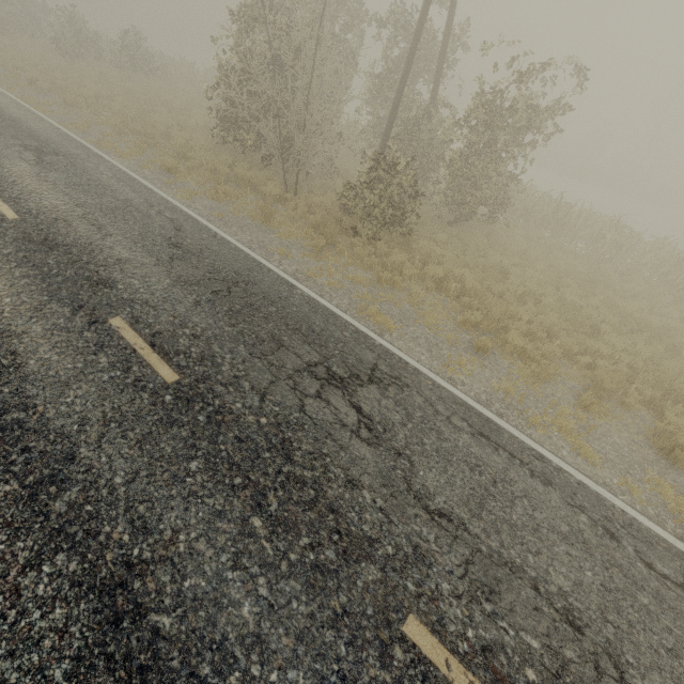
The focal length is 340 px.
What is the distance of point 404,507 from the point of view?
4.30 metres

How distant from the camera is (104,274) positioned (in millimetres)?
6438

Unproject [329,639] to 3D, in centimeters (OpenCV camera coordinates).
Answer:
(-11, 276, 317)

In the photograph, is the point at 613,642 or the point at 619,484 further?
the point at 619,484

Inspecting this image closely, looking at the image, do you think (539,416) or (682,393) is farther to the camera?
(682,393)

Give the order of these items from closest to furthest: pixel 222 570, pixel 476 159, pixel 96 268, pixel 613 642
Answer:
pixel 222 570 → pixel 613 642 → pixel 96 268 → pixel 476 159

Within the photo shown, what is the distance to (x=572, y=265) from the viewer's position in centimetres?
1388

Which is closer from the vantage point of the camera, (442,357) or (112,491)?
(112,491)

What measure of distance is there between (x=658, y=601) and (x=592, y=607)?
104 cm

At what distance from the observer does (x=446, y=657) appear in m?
3.25

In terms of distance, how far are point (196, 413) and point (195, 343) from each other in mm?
1421

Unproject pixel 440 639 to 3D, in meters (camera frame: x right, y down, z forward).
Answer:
(0.97, 2.92, 3.35)

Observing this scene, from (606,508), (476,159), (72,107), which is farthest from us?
(72,107)

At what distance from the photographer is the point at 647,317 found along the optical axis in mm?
10633

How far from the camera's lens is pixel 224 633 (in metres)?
3.05

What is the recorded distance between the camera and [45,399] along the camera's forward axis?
4.33 metres

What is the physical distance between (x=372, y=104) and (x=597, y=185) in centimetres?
3305

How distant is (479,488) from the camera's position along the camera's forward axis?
4781 millimetres

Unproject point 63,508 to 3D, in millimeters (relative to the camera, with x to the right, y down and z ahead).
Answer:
(-2851, 1702, 3502)

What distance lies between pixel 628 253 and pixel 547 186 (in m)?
18.4

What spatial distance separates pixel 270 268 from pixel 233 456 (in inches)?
198

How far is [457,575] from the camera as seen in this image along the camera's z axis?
3.83 m

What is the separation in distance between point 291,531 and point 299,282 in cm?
553
